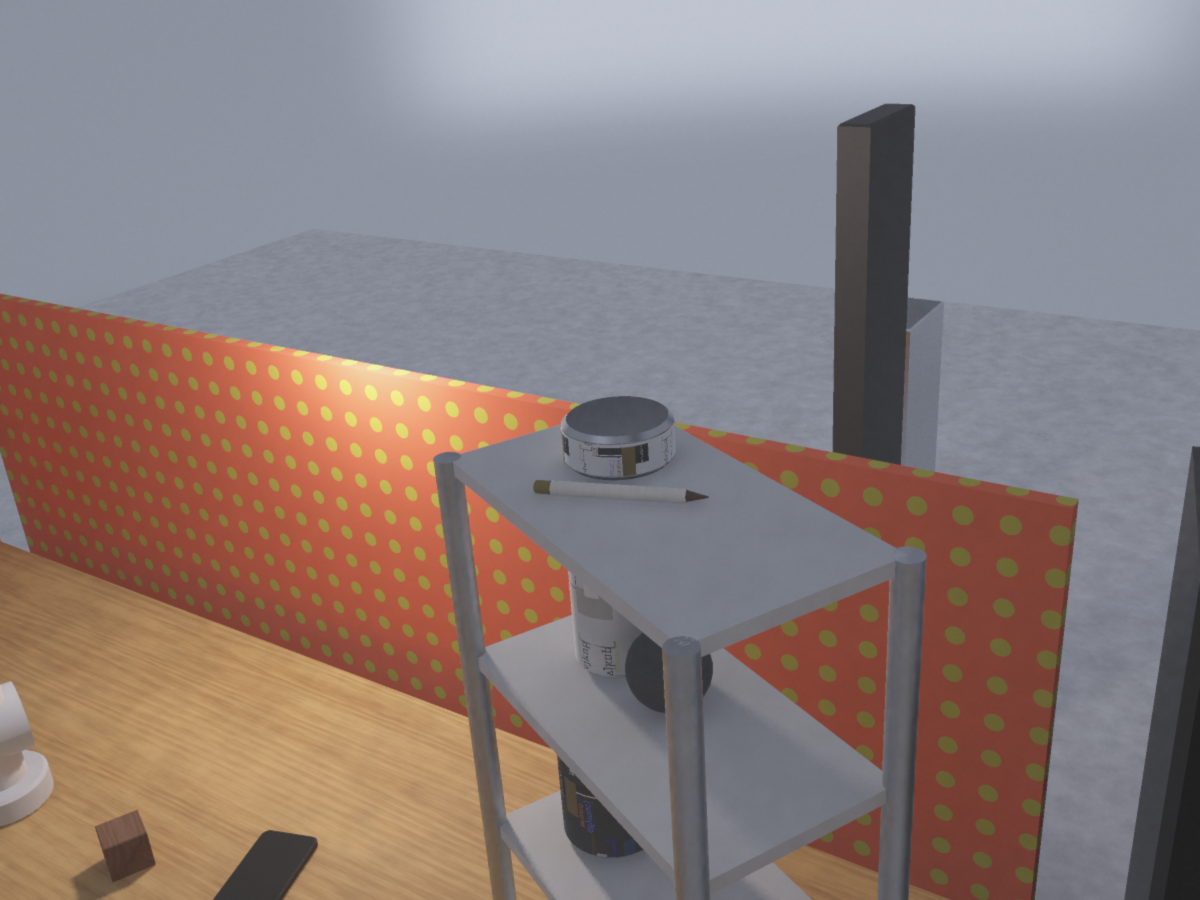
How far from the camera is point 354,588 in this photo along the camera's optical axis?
1.68 m

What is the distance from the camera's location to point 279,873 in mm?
1299

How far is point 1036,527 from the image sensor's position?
1080mm

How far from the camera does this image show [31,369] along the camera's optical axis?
1937 mm

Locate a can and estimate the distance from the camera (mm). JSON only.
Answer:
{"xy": [618, 437], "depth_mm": 865}

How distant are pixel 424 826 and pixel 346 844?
0.09 meters

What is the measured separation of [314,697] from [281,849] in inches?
11.61

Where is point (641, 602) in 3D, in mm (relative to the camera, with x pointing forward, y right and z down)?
(725, 25, 92)

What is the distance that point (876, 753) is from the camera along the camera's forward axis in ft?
4.20

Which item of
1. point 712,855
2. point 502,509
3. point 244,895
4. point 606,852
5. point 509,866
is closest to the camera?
point 712,855

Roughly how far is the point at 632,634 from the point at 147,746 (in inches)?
34.27

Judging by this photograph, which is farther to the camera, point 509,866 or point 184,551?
point 184,551

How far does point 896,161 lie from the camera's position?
1903mm

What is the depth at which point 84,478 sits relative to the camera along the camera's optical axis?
197.6 centimetres

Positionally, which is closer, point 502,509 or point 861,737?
point 502,509

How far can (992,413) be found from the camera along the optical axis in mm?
4128

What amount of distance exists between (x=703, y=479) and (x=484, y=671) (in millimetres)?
266

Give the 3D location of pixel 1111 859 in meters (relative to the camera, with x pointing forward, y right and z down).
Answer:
(2.242, 0.950, 0.761)
